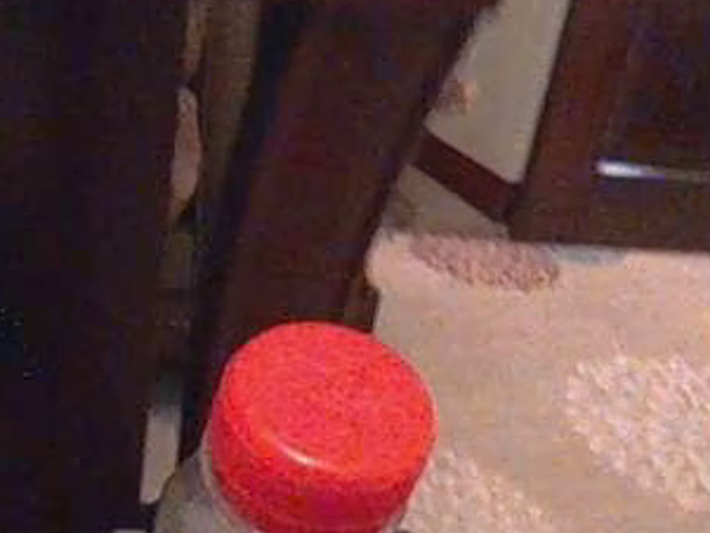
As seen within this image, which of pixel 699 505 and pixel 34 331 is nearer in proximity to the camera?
pixel 34 331

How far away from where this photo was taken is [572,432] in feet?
4.409

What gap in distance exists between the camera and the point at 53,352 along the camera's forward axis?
2.498ft

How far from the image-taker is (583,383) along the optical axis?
148.3cm

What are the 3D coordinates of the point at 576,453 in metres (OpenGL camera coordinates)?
(0.295, -0.256, -1.301)

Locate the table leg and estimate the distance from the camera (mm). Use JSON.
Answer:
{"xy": [340, 93], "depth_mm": 362}

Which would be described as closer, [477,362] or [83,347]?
[83,347]

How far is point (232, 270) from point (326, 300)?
0.159 feet

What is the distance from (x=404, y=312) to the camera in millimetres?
1595

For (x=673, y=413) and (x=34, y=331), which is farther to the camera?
(x=673, y=413)

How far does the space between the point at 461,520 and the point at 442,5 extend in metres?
0.879

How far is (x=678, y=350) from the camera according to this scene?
1.654 meters

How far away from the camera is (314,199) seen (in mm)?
389

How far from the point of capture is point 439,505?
1131 millimetres

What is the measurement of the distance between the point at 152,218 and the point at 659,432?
0.913 meters

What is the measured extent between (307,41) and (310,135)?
0.127 ft

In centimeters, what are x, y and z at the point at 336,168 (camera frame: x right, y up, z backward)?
(-0.9, 4.0, -38.2)

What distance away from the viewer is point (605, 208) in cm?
201.4
